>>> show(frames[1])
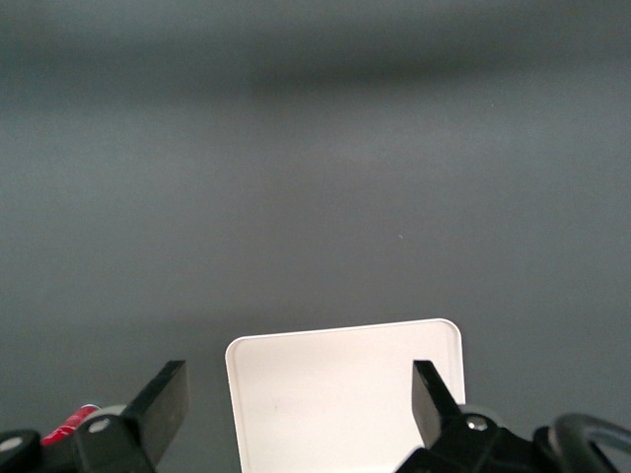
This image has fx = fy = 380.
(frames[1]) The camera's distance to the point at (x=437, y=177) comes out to 23 inches.
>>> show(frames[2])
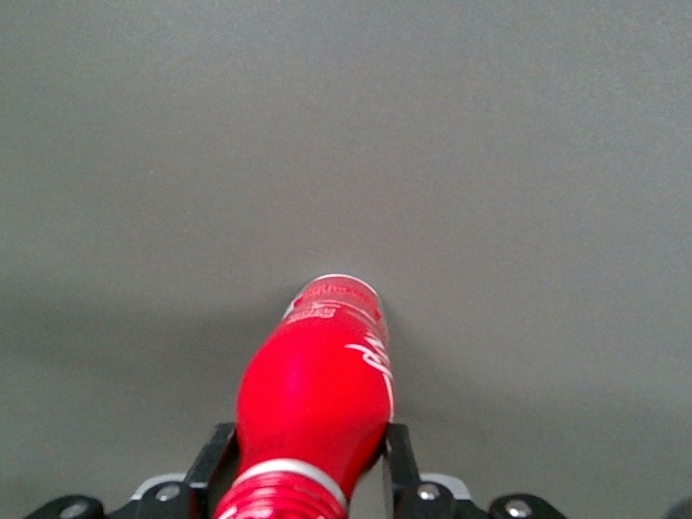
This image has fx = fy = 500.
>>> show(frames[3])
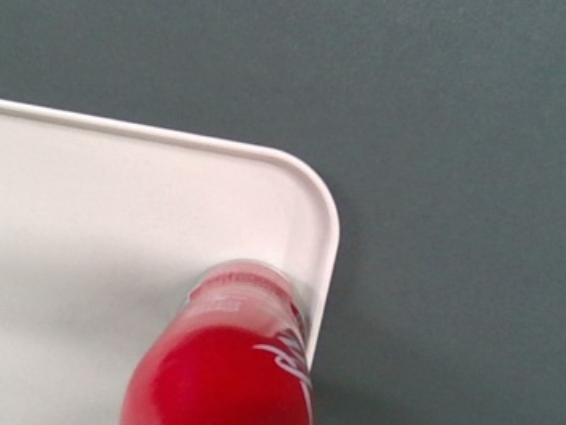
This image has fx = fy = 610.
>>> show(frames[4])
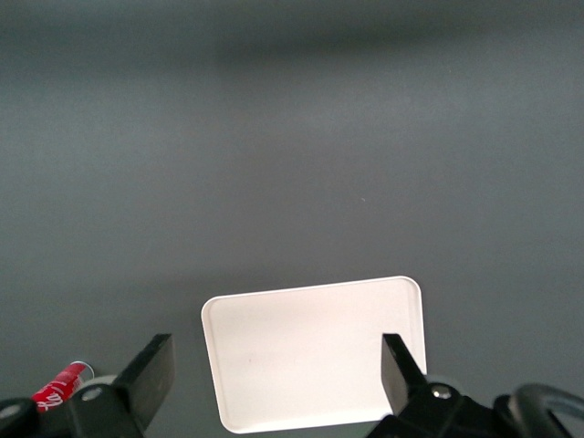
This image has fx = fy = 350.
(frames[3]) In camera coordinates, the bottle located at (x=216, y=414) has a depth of 5 inches.
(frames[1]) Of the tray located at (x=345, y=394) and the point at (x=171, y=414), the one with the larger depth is the tray located at (x=345, y=394).
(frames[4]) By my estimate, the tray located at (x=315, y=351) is 25 inches from the camera.
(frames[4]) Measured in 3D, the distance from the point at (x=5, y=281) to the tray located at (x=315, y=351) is 22 inches.
